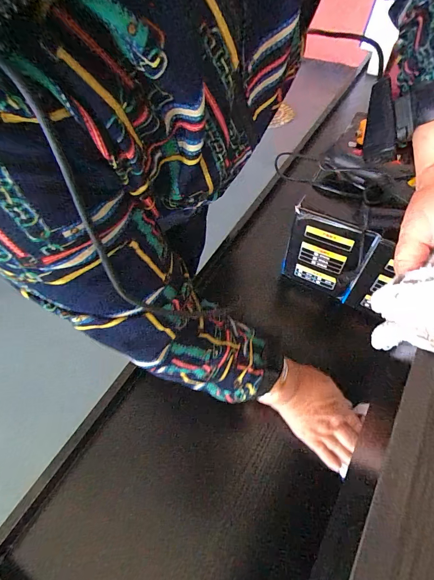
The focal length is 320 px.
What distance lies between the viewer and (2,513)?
394 mm

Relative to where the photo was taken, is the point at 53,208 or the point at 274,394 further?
the point at 274,394

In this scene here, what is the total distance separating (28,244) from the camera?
0.170 m

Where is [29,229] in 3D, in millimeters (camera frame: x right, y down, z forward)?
(-97, -31, 163)

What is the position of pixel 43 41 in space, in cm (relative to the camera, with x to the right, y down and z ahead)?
(-6.7, -9.6, 12.2)

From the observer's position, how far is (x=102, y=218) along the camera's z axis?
7.27 inches

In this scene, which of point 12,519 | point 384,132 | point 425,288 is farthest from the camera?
point 12,519

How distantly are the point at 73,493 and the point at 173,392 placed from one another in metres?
0.186

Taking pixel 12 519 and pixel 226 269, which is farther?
pixel 226 269

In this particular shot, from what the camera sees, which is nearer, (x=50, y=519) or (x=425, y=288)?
(x=425, y=288)

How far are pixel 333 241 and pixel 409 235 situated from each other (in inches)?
9.34

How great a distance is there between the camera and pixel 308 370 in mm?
439

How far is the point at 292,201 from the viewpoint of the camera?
0.652m

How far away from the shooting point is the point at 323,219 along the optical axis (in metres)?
0.466

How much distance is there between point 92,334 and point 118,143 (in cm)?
17.1

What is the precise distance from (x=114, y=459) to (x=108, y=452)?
1.4 cm

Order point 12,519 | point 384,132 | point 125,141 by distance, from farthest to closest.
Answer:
point 12,519 → point 384,132 → point 125,141

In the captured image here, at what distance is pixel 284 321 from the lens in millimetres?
633

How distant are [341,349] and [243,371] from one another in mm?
295

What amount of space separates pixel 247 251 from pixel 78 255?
0.491m

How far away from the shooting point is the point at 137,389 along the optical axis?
1.608 ft

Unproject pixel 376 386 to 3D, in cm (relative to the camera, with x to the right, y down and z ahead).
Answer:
(26.9, 16.3, 53.2)

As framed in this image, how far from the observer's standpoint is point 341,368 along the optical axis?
1.890 feet
